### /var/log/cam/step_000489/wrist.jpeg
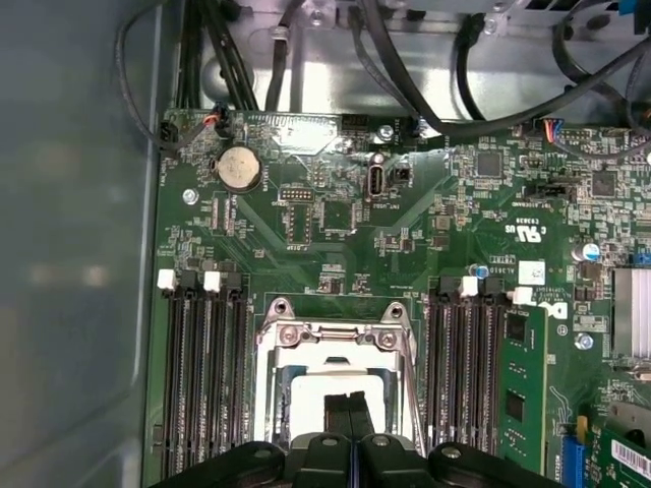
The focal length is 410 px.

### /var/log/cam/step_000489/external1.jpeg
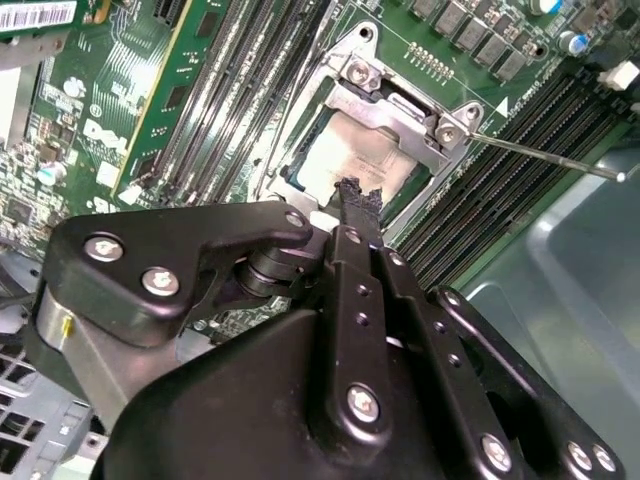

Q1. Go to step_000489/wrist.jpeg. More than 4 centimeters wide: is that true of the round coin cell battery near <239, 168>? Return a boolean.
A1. False

